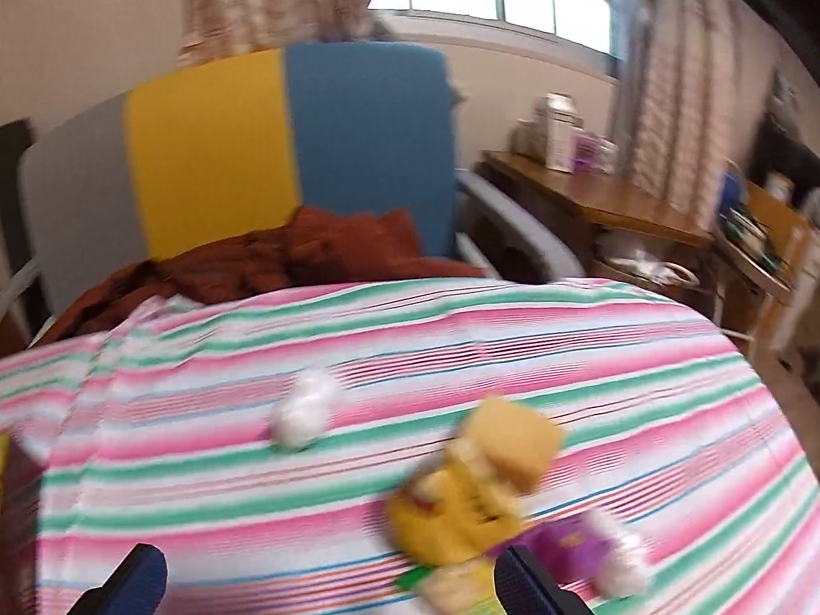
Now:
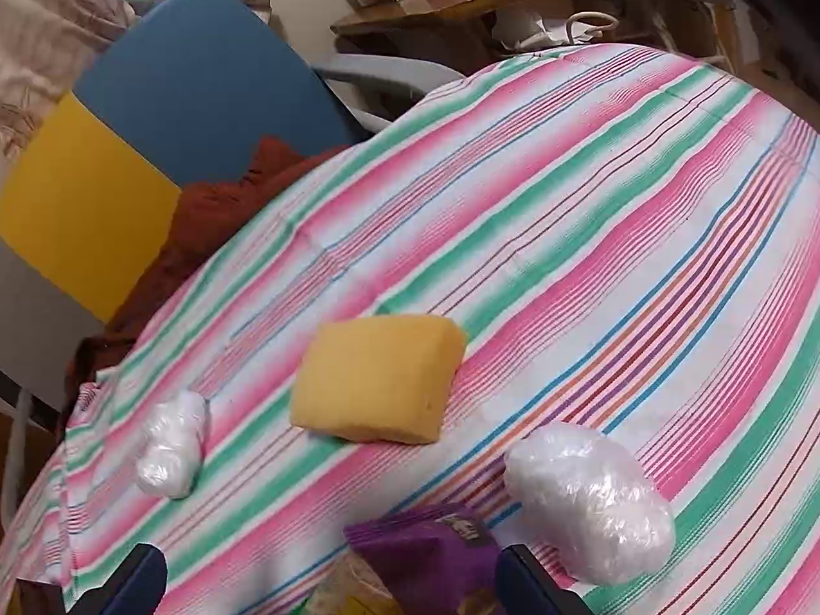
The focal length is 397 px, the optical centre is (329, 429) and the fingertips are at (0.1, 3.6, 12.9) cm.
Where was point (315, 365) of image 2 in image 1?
[488, 414]
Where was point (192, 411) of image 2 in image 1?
[340, 389]
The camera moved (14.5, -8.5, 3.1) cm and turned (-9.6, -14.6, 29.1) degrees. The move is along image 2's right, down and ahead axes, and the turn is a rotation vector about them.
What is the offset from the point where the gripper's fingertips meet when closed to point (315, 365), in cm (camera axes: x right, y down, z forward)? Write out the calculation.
In image 1: (488, 414)
Lens distortion: small
Without the rotation = (488, 414) rotated by (9.6, 14.6, -29.1) degrees = (574, 222)
Shift in x = 574 - 315 = 259 px
Pixels from centre = 574 - 329 = 245 px
Depth = (focal length * move right - pixels from centre * move ahead) / shift = (397 * 14.5 - 245 * 3.1) / 259 = (5756.5 - 759.5) / 259 = 4997 / 259 = 19.3 cm
Right of the camera = (x - centre x) * depth / focal length = (315 - 329) * 19.3 / 397 = -0.7 cm
Down from the camera = (y - centre y) * depth / focal length = (365 - 429) * 19.3 / 397 = -3.1 cm
From the fingertips = (right, down, depth) - fingertips = (-0.7, -3.1, 19.3) - (0.1, 3.6, 12.9) = (-0.8, -6.7, 6.4) cm
Is that point where the fingertips would close? no
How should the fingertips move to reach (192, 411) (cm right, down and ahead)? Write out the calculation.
In image 1: (340, 389)
Lens distortion: small
Without the rotation = (340, 389) rotated by (9.6, 14.6, -29.1) degrees = (402, 293)
Shift in x = 402 - 192 = 210 px
Pixels from centre = 402 - 329 = 73 px
Depth = (focal length * move right - pixels from centre * move ahead) / shift = (397 * 14.5 - 73 * 3.1) / 210 = (5756.5 - 226.3) / 210 = 5530.2 / 210 = 26.3 cm
Right of the camera: about -9.5 cm
Down from the camera: about -1.3 cm
From the fingertips = (right, down, depth) - fingertips = (-9.5, -1.3, 26.3) - (0.1, 3.6, 12.9) = (-9.6, -4.9, 13.4) cm
Is that point where the fingertips would close? no
